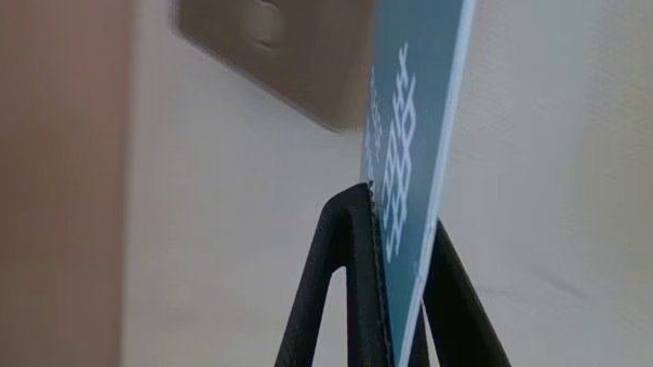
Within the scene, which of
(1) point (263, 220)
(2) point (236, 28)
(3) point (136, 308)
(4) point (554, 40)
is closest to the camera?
(4) point (554, 40)

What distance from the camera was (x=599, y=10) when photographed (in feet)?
0.495

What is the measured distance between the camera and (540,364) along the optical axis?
186 millimetres

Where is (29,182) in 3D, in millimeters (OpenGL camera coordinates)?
(-201, 0, -467)

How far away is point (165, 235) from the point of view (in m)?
0.295

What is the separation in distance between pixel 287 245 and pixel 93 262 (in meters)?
0.255

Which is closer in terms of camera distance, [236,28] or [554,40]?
[554,40]

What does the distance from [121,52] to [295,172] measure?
0.502 feet

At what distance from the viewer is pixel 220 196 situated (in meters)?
0.256

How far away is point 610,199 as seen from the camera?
15.4cm

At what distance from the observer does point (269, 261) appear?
25.1cm

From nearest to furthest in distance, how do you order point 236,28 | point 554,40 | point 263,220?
point 554,40, point 236,28, point 263,220

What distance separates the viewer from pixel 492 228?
177 millimetres

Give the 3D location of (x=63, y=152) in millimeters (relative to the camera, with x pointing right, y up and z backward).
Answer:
(-156, 18, -412)

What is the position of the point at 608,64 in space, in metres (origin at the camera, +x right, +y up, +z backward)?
(0.059, 0.025, -0.150)

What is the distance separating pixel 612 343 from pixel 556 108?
0.196 feet

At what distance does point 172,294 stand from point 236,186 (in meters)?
0.088

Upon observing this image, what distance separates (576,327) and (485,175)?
0.147ft

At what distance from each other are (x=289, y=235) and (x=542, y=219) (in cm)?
9.7

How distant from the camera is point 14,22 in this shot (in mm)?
387

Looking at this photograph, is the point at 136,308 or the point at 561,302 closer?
the point at 561,302

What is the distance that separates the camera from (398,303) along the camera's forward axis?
9.4cm
